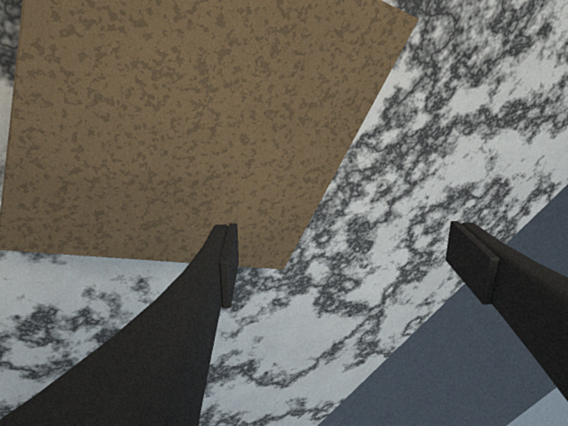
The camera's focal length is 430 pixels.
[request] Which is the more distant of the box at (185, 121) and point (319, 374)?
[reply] Point (319, 374)
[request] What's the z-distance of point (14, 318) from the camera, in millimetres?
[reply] Approximately 263 mm
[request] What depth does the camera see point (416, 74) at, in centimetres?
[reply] Approximately 25.5 cm
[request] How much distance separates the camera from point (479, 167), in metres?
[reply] Approximately 0.327 m
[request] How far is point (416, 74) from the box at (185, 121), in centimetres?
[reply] Approximately 14.5 cm
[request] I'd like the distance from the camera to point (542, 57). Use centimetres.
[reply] Approximately 28.1 cm
